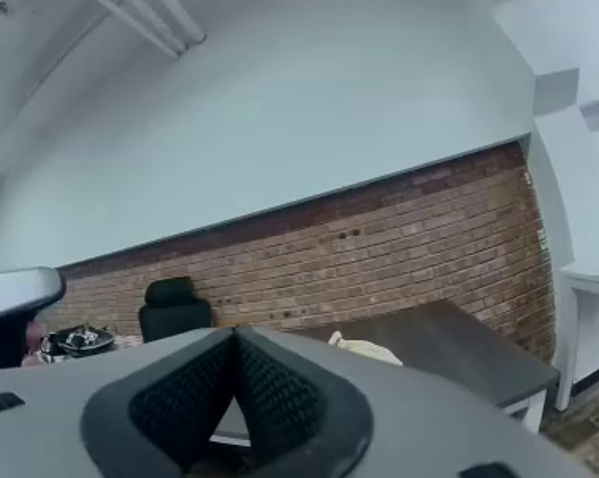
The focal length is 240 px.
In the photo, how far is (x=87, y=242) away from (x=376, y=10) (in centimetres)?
257.1

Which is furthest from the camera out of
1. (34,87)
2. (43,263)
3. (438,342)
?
(43,263)

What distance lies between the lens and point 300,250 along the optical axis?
4.209ft

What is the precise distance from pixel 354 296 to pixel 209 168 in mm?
1028

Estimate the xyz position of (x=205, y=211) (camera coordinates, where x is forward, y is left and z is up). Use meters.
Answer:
(1.229, 0.510, 0.147)

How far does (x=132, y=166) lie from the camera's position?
132.2 cm

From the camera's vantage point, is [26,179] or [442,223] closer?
[442,223]

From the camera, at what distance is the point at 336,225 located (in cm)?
125.4

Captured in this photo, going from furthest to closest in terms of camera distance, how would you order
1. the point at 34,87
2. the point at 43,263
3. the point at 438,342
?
the point at 43,263
the point at 34,87
the point at 438,342

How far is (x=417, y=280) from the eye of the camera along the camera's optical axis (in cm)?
119.1

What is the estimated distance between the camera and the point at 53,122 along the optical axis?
4.927 feet

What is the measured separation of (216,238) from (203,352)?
4.437ft

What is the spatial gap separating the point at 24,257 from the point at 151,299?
87.90 inches

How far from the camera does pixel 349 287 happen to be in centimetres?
124.4

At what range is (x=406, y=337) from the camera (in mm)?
897

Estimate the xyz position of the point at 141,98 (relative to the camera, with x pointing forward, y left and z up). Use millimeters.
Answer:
(1313, 1113, 1033)

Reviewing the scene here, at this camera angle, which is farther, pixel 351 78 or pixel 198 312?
pixel 198 312

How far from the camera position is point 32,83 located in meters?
1.048

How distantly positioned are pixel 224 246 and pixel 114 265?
39.38 inches

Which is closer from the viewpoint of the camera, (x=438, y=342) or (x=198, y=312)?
(x=438, y=342)

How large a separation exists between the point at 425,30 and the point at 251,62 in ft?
3.355

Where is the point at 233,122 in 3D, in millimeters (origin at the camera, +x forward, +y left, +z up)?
(1202, 346, 652)

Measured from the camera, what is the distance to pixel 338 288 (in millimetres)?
1253
